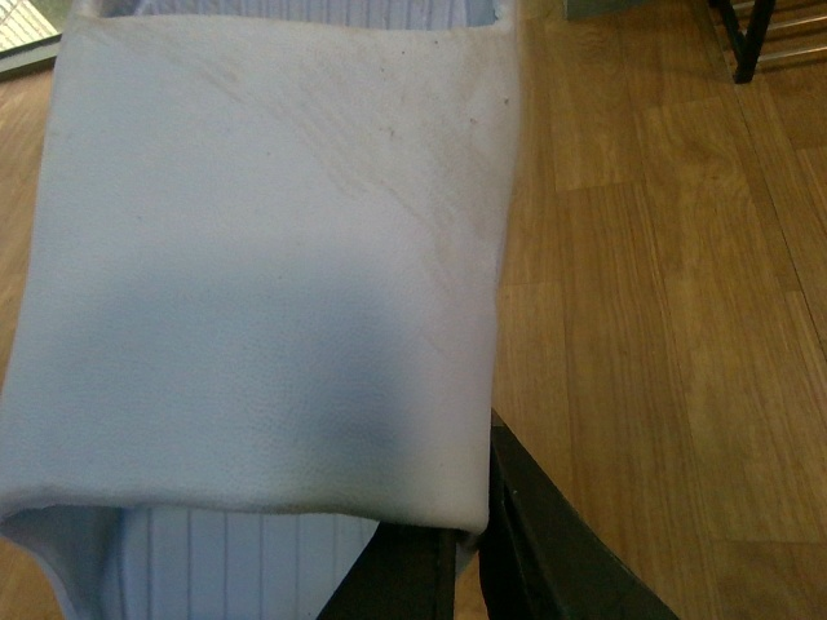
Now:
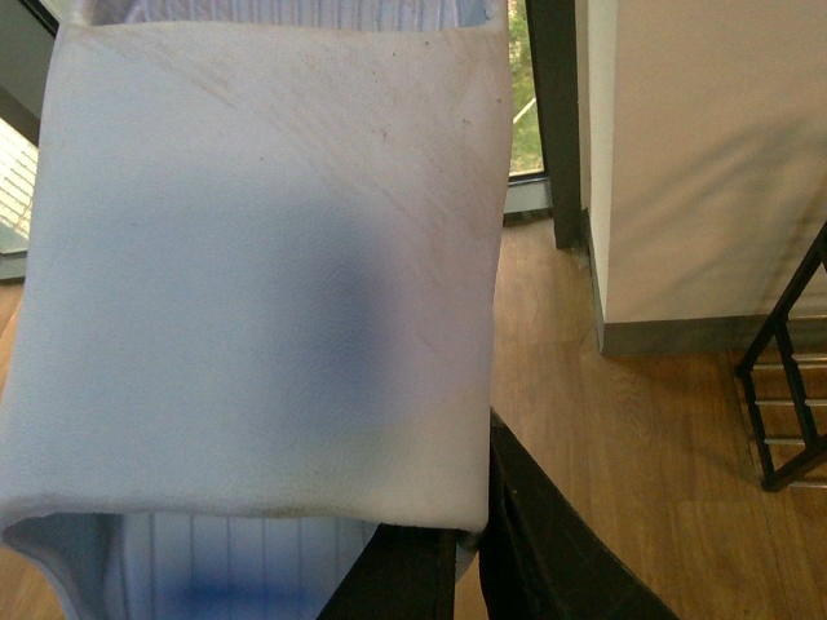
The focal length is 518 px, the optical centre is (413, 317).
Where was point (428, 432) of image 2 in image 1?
moved
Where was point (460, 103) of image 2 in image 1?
moved
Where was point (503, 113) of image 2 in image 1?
moved
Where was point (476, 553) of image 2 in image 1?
on the gripper
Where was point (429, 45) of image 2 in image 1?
moved
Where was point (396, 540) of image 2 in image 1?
on the gripper
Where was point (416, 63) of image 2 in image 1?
moved
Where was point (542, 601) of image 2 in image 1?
on the gripper
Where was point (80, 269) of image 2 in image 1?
moved
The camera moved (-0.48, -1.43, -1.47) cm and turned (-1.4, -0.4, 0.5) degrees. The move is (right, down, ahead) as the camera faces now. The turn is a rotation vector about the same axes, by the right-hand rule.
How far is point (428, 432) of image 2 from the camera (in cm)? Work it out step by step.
In image 1: it moved, so can't triangulate
Estimated depth ≈ 6.8 cm
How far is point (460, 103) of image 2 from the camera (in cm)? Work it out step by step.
In image 1: it moved, so can't triangulate
Estimated depth ≈ 7.6 cm
